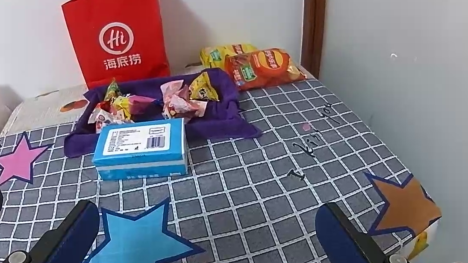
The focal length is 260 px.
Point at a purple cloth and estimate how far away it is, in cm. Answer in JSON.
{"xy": [222, 120], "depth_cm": 48.9}
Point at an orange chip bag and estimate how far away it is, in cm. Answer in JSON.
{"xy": [260, 68], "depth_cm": 62.6}
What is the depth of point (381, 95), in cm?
56.7
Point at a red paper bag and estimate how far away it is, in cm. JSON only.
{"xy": [113, 24], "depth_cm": 55.2}
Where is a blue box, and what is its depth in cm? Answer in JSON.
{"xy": [144, 149], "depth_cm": 41.4}
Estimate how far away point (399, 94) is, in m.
0.502
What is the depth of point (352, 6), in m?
0.583
